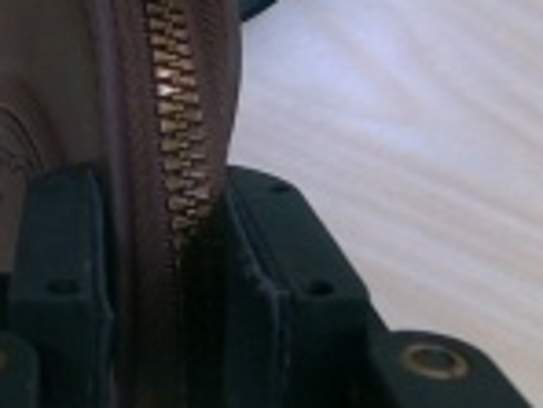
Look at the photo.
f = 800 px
Operator: Next: depth of pixel (310, 181) minus depth of the pouch at (115, 112).
Robot: Around 17.8 centimeters deeper.
Operator: What depth would a depth sensor at the camera report for pixel (159, 115)?
Robot: About 9.9 centimeters.
Operator: If I'm looking through this camera, how far away is pixel (207, 295)?
Robot: About 9.8 centimeters from the camera.
Operator: Of pixel (203, 38) and pixel (401, 93), is the latter farther from the camera?
Robot: Yes.
Operator: camera to pixel (210, 248) distance pls
Robot: Close to 9.9 centimeters.
Operator: What's the camera depth reading for pixel (214, 5)?
Robot: 11.2 centimeters from the camera.
Operator: From the pouch at (115, 112), how far is pixel (207, 295)?
Robot: My estimate is 2.5 centimeters.
